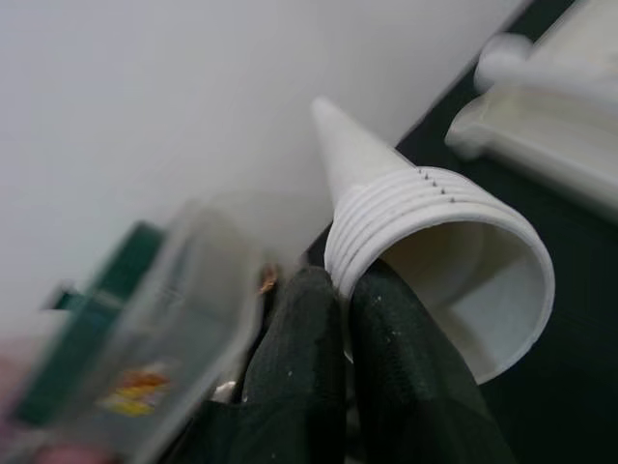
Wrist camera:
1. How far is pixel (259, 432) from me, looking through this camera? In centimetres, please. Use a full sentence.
Seen from the camera, pixel (259, 432) lies at a depth of 5.7 cm.
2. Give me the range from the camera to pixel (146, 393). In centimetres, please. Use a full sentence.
Relative to the camera, pixel (146, 393) sits at a depth of 42.9 cm.
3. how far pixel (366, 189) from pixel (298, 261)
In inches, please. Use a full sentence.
A straight line from pixel (366, 189) to pixel (298, 261) would be 21.7 in long.
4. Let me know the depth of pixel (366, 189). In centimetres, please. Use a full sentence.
The camera is separated from pixel (366, 189) by 10.3 cm.
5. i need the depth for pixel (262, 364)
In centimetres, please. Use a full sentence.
Pixel (262, 364) has a depth from the camera of 6.3 cm.
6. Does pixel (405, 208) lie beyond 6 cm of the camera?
Yep.
